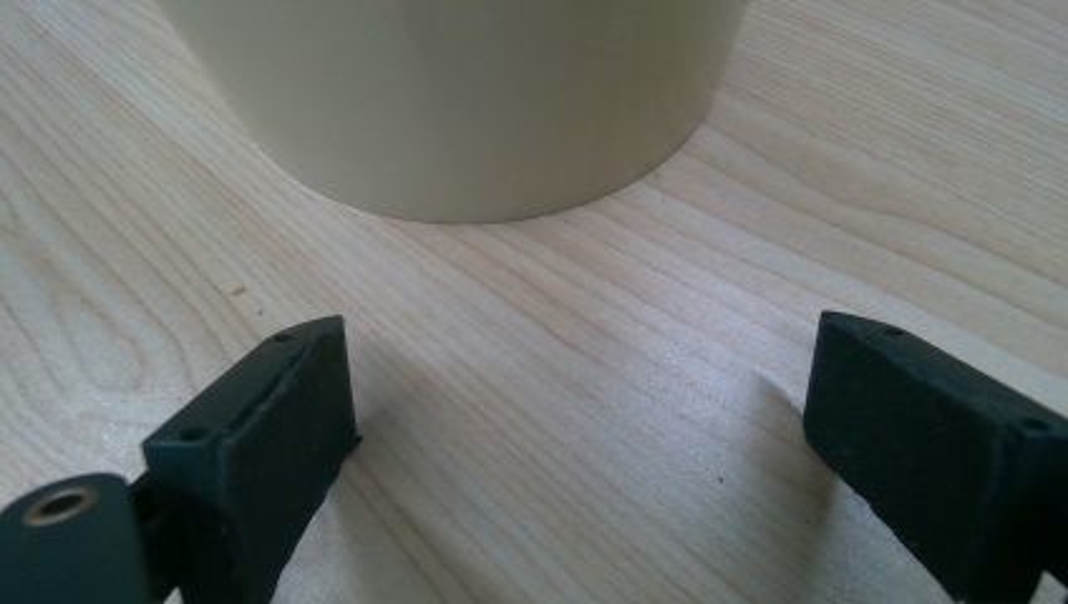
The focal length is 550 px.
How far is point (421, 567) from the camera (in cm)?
8.8
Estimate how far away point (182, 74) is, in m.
0.145
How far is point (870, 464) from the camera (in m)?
0.074
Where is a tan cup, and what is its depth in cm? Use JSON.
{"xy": [447, 109], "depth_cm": 9.3}
